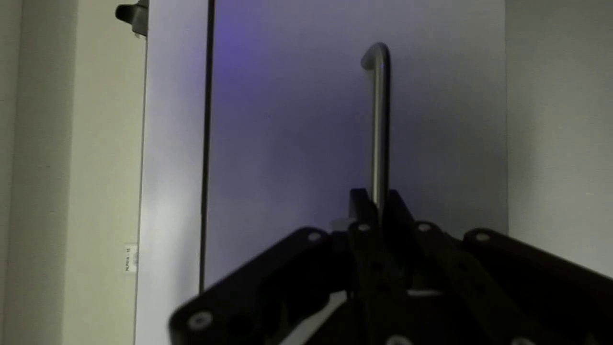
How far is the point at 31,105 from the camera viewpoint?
2.637ft

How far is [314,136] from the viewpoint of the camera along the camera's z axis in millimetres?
177

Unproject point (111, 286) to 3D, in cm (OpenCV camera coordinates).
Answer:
(-45.9, 26.3, 81.5)

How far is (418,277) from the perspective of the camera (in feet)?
0.393

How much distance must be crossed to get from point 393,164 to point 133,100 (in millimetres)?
818

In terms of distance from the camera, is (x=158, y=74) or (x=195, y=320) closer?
(x=195, y=320)

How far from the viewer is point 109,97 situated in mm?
825

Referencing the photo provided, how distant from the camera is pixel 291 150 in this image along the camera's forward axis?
177 mm

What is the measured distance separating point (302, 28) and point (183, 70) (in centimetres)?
8.0

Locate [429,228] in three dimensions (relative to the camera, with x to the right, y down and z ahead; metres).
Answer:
(0.043, 0.020, 0.128)

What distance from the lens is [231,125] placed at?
0.589ft

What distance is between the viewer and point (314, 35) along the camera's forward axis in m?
0.179

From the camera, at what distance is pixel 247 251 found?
176 millimetres

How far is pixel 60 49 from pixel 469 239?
0.987 meters

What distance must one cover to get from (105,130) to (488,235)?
892 mm

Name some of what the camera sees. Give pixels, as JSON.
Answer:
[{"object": "bent metal bar handle", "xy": [380, 120]}]

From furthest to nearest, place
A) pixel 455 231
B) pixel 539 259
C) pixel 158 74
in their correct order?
pixel 158 74 → pixel 455 231 → pixel 539 259
